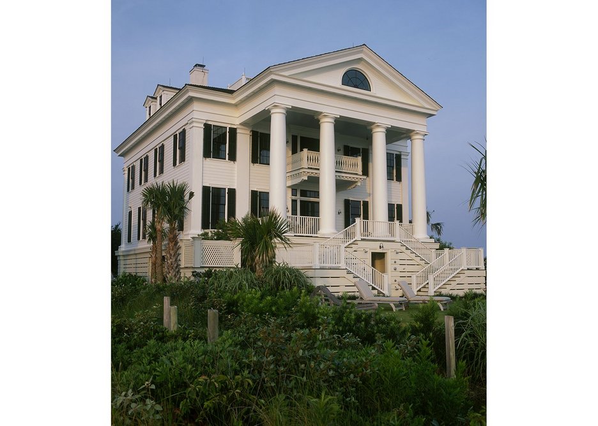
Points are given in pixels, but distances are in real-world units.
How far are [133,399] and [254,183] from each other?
1545 cm

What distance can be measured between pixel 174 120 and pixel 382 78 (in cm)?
802

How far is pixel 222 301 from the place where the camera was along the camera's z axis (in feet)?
31.4

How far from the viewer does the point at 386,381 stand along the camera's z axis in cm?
462

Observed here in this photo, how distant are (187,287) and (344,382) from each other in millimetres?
6361

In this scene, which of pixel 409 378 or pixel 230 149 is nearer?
pixel 409 378

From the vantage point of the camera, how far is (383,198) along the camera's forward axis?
66.8 ft

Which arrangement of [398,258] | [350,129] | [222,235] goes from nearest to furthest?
[222,235], [398,258], [350,129]

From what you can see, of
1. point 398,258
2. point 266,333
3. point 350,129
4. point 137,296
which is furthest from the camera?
point 350,129

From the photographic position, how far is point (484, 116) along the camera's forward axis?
5.16 metres

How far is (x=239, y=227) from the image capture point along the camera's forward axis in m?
13.1

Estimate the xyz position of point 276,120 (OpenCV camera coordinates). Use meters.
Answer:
(-0.75, -3.05, 17.86)

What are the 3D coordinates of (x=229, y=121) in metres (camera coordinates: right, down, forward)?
(-2.38, -3.12, 18.52)

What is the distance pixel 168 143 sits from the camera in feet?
53.5

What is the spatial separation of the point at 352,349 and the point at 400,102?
52.2 feet

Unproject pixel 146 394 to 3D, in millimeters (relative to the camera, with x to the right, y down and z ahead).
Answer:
(-1256, 1498, 4480)

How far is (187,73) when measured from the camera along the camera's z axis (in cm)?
797

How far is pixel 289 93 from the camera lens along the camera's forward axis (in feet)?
59.8

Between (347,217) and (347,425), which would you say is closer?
(347,425)

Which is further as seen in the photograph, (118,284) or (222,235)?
(222,235)

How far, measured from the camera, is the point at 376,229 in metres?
18.7

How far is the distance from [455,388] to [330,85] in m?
15.7

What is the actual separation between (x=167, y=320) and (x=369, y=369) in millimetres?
3364
